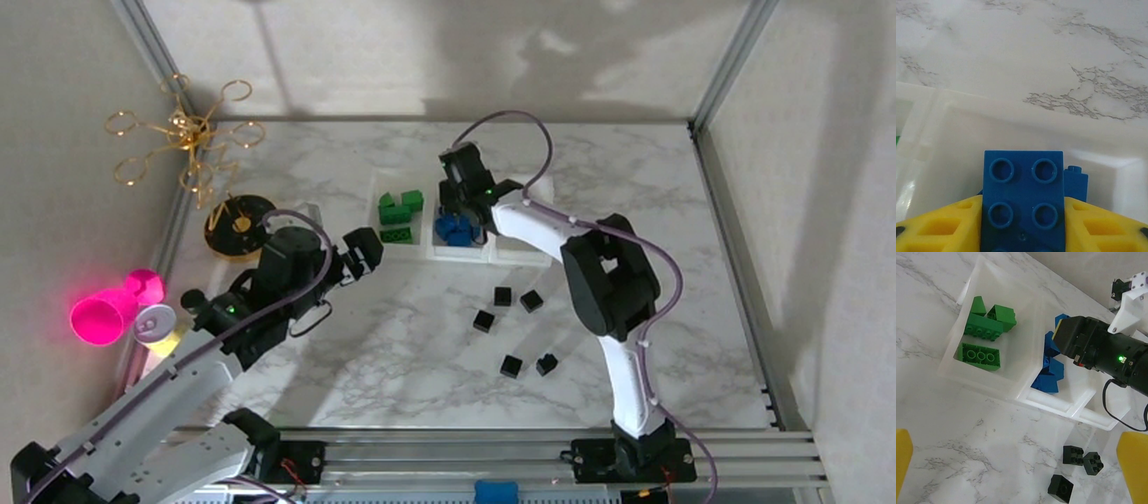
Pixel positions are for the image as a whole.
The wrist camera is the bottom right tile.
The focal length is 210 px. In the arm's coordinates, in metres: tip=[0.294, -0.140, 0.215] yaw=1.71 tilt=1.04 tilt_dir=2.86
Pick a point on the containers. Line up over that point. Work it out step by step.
Containers: at (982, 379)
Where the gripper would land: (921, 452)
Offset right in the picture ~ 0.058 m
Offset up in the picture ~ 0.097 m
Picture right, in the arm's axes = (cos(yaw), sin(yaw)) = (cos(1.71), sin(1.71)) = (-0.139, 0.990)
Picture up, in the arm's axes = (-sin(yaw), cos(yaw)) = (-0.990, -0.139)
Move = offset right * picture right + offset up * picture up = 0.058 * (-0.139, 0.990) + 0.097 * (-0.990, -0.139) = (-0.104, 0.044) m
New position = tip + move = (0.294, -0.140) + (-0.104, 0.044) = (0.190, -0.096) m
Length of the move = sqrt((-0.104)**2 + 0.044**2) = 0.113 m
Already lined up (within 0.02 m)? 0.113 >= 0.02, so no
